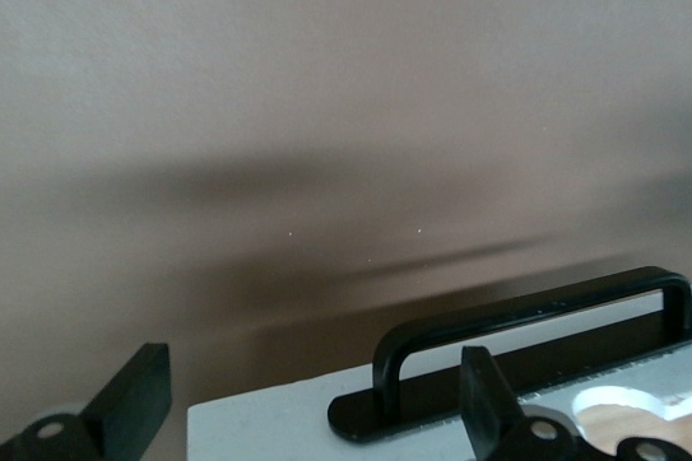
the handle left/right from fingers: 4 cm to the right
